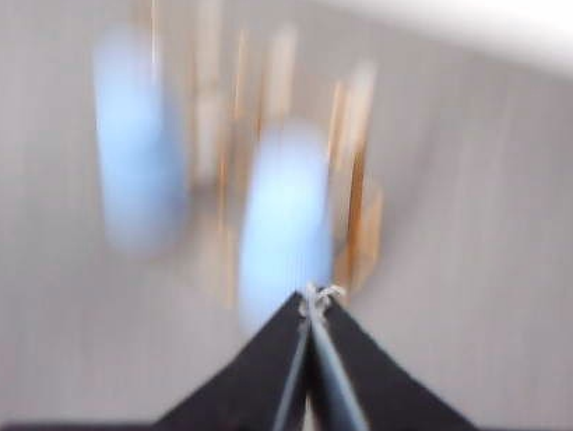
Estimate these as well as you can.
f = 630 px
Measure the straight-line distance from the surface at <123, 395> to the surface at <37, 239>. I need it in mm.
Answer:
approx. 181mm
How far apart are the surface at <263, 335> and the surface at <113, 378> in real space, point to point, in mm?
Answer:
approx. 449mm
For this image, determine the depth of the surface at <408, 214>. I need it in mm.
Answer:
approx. 617mm
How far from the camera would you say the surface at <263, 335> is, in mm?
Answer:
approx. 108mm
